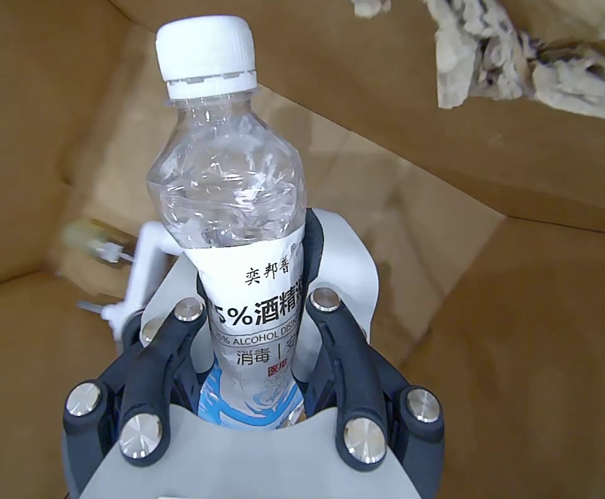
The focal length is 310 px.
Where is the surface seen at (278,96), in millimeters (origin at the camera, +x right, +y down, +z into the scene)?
(-18, -103, 201)

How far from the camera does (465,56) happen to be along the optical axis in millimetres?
63

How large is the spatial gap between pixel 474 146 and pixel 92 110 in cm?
24.7

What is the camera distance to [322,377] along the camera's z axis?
0.080m

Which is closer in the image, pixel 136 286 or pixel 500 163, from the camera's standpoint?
pixel 500 163

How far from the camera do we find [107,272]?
9.28 inches

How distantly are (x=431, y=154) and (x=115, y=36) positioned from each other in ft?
0.723

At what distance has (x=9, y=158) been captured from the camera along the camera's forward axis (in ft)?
0.523

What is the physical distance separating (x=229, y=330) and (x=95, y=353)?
173 millimetres

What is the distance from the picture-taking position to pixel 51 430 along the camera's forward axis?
0.497 ft

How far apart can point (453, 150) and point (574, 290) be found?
0.254 ft

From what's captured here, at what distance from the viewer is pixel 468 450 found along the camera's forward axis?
0.142m

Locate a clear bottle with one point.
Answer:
[232,189]

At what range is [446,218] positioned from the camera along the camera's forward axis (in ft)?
0.685

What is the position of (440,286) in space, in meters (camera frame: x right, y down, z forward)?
(0.091, 0.027, 0.218)

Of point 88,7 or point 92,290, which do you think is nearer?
point 88,7

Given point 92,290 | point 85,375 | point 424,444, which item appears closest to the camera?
point 424,444

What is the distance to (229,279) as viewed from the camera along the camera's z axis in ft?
0.281
